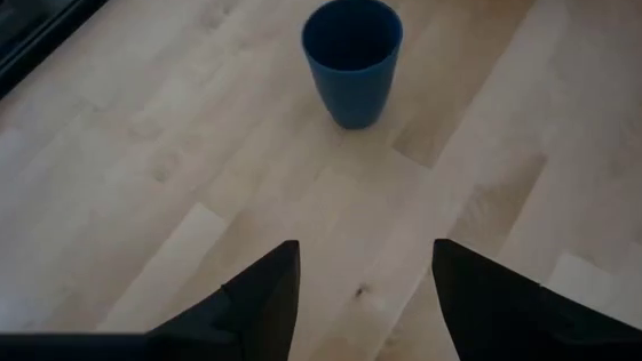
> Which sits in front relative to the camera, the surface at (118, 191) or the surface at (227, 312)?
The surface at (227, 312)
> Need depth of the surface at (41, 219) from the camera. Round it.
15 inches
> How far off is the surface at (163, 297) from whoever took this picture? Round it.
13 inches
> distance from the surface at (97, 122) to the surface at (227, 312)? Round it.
17 inches
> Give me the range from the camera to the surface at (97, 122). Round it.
17 inches
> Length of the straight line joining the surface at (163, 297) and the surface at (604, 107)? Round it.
18 inches
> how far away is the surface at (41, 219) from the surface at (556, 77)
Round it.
22 inches
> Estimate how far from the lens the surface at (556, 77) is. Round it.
15 inches
